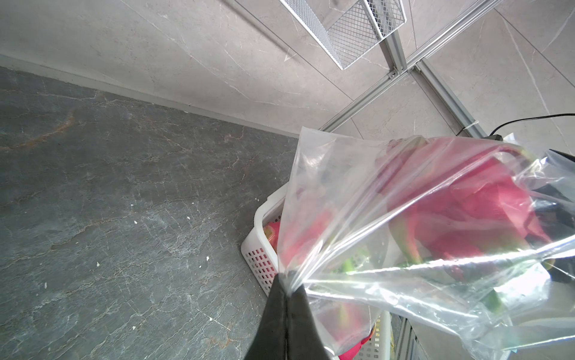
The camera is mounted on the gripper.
Can you see whether the surface at 130,254 or the surface at 313,269 is farther from the camera?
surface at 130,254

Is the surface at 176,301 farther from the camera than the surface at 520,109, or is it the other way around?
surface at 520,109

what is distance of the surface at 188,249 to the camera
(Unit: mm)
314

Which is further off, the surface at 452,13 or the surface at 140,78?
surface at 452,13

